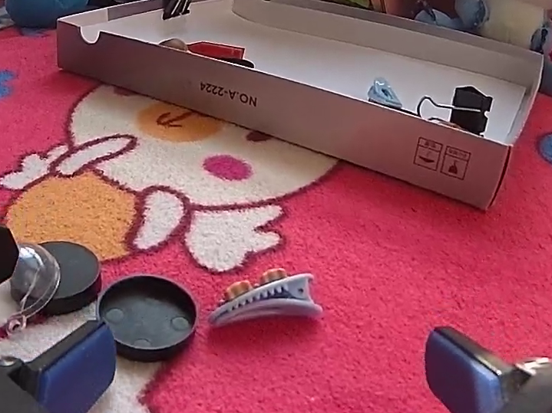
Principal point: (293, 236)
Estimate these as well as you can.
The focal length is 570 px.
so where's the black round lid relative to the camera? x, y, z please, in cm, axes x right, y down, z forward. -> (-4.0, 4.0, 17.6)
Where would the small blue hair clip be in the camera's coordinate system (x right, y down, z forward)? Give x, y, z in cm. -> (-0.2, 3.4, 18.4)
